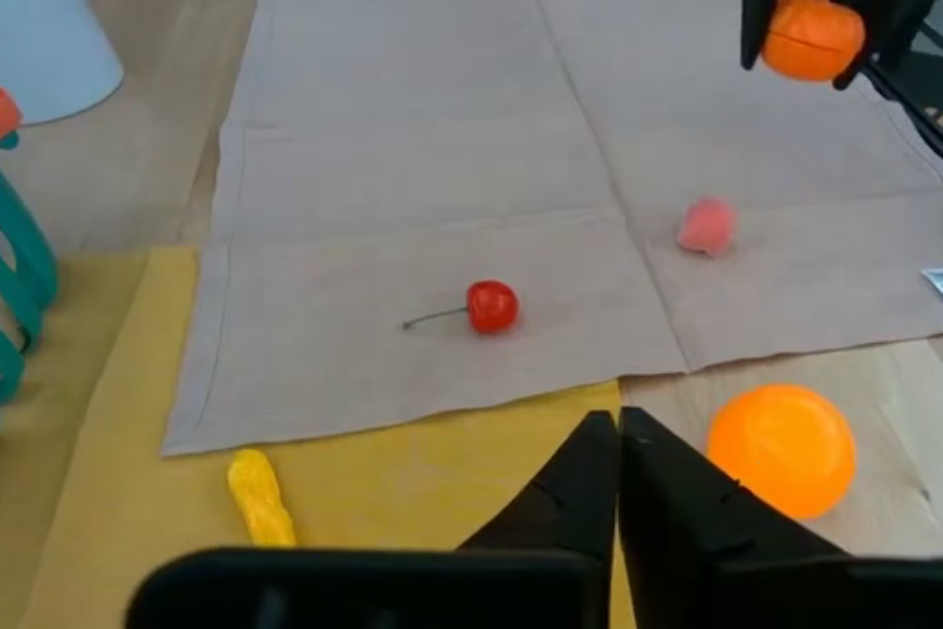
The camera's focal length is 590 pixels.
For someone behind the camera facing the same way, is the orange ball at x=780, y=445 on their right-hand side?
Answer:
yes
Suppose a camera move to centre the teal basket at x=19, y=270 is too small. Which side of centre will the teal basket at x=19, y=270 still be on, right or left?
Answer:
left
